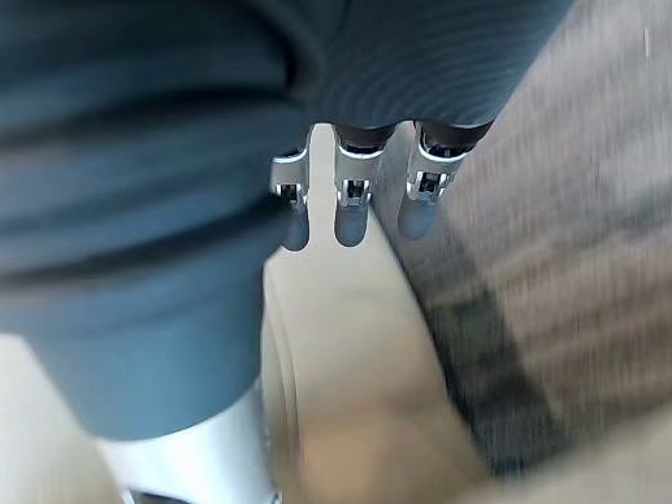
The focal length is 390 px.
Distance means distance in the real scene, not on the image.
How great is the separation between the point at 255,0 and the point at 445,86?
46mm

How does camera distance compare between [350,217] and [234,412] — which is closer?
[234,412]

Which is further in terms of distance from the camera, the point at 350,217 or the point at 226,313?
the point at 350,217

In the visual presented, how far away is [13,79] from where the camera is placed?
38 millimetres

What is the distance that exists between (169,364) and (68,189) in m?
0.029

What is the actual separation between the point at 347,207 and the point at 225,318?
0.125m

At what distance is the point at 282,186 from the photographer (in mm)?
147

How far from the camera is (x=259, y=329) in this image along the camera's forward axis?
0.071 metres

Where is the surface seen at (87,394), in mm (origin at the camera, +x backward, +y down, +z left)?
(-58, 22, 38)

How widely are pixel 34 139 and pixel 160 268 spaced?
20 millimetres

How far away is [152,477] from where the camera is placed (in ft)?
0.218

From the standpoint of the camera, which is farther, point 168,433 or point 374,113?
point 374,113

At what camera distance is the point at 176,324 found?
56 millimetres

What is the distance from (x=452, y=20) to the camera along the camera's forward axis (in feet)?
0.216

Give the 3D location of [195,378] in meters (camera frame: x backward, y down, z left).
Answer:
(-0.062, 0.021, 0.023)

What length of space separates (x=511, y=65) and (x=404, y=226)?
10.7cm

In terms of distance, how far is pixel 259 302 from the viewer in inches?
2.71

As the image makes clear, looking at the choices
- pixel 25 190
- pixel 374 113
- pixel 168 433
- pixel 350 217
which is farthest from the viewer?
pixel 350 217

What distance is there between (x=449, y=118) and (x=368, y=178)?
7.8 cm

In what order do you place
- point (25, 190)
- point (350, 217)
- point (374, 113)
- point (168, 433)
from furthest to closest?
1. point (350, 217)
2. point (374, 113)
3. point (168, 433)
4. point (25, 190)

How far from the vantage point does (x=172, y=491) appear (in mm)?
68

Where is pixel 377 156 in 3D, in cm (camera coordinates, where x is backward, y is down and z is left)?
(-15.8, -3.7, -1.6)

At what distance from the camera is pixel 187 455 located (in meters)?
0.067
